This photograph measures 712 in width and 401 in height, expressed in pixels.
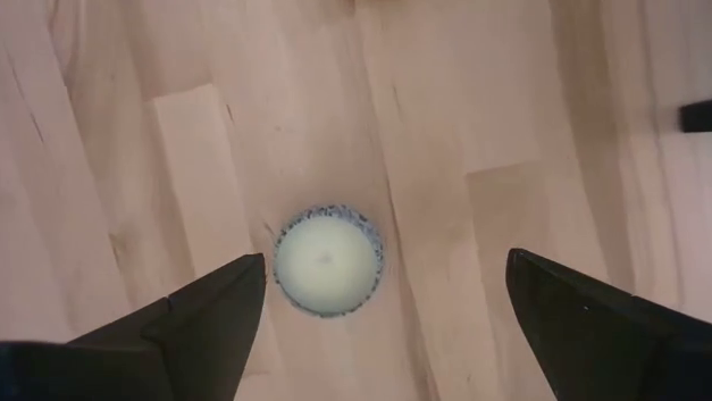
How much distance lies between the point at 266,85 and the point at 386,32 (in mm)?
78

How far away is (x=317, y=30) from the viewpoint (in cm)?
21.8

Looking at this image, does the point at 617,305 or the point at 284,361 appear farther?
the point at 284,361

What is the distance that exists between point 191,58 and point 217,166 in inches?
2.63

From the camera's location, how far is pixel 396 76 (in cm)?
22.0

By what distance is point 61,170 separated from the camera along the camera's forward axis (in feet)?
0.770

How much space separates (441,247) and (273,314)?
0.117m

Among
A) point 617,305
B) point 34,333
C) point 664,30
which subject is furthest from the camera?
point 34,333

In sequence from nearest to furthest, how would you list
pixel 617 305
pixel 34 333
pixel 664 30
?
1. pixel 617 305
2. pixel 664 30
3. pixel 34 333

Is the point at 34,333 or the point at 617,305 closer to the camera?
the point at 617,305

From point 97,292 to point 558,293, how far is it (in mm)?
274

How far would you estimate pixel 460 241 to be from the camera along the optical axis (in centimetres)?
23.1

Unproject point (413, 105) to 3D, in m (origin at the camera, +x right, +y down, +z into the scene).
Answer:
(0.035, -0.057, 0.222)

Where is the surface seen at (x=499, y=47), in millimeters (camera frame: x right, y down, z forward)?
(84, -90, 216)

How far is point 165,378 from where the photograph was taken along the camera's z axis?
0.187 feet

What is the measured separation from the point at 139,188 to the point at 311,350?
0.503 ft

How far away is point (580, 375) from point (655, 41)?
8.87 inches

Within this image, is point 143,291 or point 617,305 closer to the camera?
point 617,305

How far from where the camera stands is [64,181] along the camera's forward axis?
235 mm

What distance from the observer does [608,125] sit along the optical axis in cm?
21.9

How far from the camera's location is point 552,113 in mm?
220

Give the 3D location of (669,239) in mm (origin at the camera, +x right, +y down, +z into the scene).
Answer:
(194, 24, 226)

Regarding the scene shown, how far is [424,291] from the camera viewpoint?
0.236 metres
